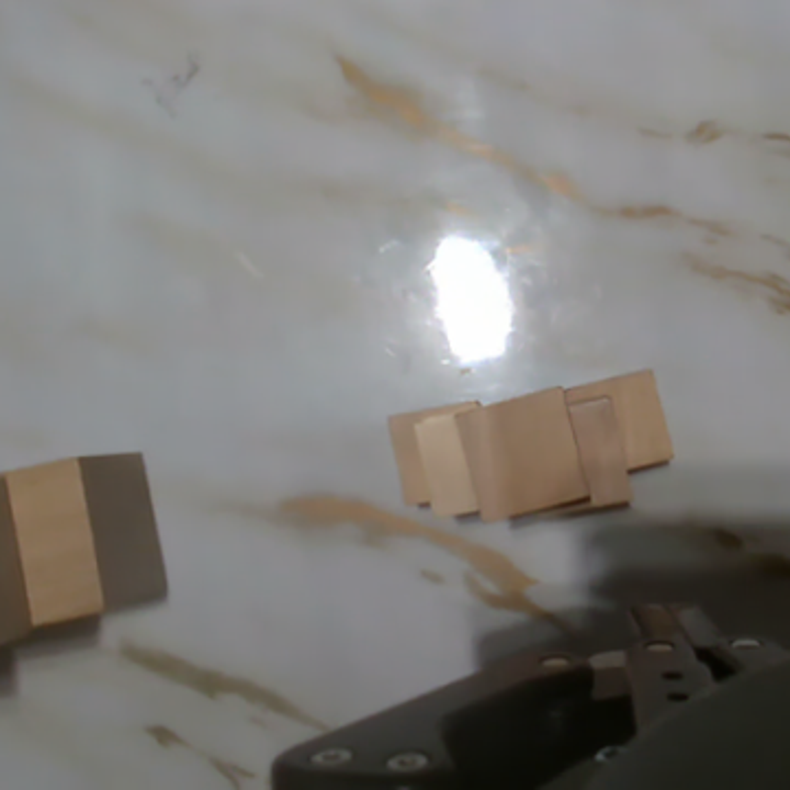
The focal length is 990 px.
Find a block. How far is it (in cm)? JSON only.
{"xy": [630, 391], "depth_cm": 31.5}
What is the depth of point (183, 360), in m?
0.351
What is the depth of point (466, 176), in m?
0.348
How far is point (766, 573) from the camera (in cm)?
34.4
